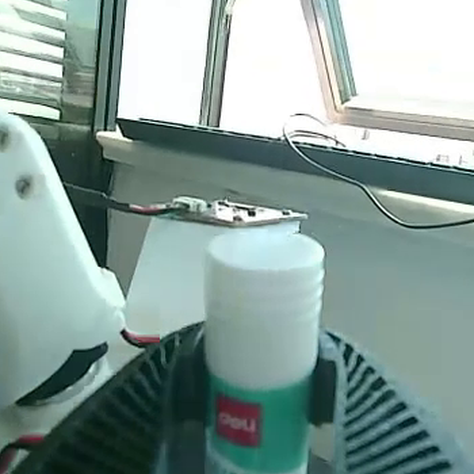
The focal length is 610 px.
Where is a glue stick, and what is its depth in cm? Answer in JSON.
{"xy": [263, 278], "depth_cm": 10.4}
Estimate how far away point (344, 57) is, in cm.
103.7
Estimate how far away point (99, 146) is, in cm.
76.9
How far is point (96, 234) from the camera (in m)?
0.783
